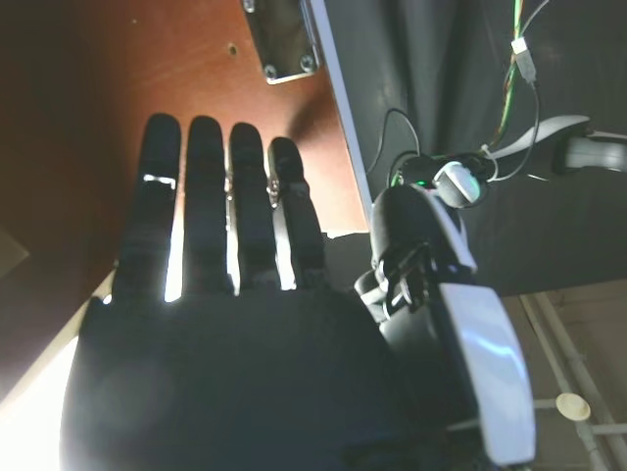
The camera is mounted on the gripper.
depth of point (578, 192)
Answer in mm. It's about 796mm away.
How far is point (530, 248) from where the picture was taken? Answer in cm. 90.5cm.
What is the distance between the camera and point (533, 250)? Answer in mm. Approximately 906mm.
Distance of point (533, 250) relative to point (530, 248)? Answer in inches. My estimate is 0.4in.
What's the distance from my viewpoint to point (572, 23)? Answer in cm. 61.2cm from the camera.
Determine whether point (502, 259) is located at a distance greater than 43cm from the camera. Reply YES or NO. YES
